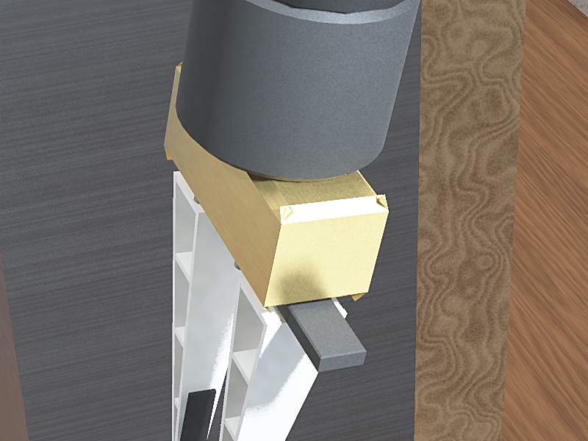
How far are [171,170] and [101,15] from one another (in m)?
0.117

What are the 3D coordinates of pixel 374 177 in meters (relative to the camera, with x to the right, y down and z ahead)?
(0.053, -0.028, 1.052)

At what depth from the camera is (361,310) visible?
110.6 cm

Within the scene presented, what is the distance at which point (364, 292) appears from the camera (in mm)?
478

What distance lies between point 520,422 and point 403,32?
1.444 m

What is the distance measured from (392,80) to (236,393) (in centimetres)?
12.4

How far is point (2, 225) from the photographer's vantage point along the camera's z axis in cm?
97.7

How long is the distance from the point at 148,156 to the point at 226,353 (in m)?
0.443

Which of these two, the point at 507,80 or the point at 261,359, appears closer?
the point at 261,359

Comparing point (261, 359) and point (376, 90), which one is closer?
point (376, 90)

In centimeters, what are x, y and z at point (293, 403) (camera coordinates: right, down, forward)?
(0.0, 5.8, 51.1)

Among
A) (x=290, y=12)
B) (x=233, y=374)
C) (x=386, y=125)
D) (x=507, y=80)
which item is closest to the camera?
(x=290, y=12)

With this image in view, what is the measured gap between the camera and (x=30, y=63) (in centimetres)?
92.9

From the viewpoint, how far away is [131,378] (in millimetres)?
1069

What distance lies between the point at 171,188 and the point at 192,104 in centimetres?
54.8

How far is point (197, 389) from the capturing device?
562 millimetres

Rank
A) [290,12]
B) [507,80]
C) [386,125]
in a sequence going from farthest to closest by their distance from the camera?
[507,80] > [386,125] > [290,12]

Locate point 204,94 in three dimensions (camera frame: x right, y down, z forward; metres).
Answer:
(-0.025, -0.035, 0.452)

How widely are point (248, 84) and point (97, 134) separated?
53.8 cm

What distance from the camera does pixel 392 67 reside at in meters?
0.449

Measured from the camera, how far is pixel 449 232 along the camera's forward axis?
1.603m

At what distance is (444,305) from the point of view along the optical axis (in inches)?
64.94

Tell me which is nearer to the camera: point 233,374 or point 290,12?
point 290,12
